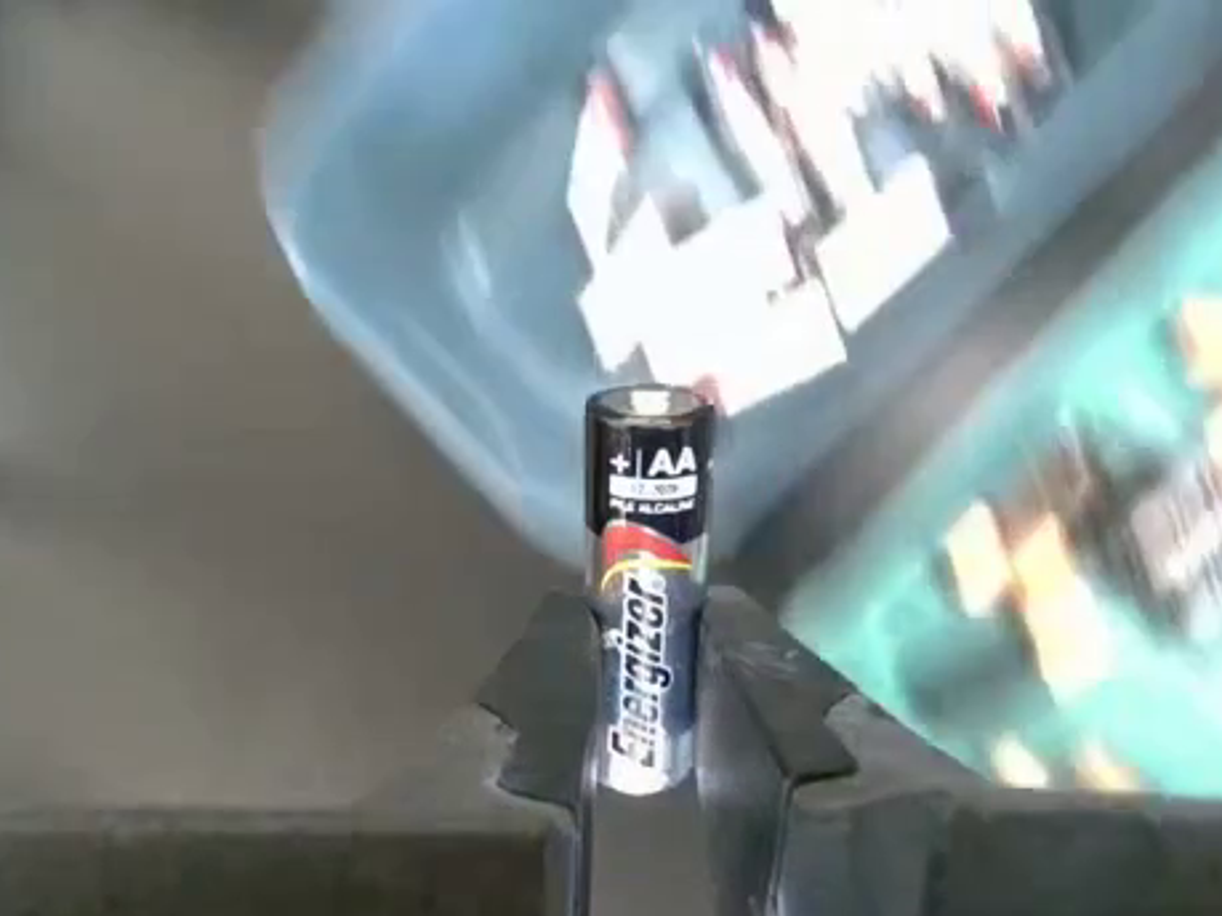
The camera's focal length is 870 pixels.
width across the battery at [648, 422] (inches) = 0.5
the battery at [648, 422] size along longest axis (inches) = 1.9
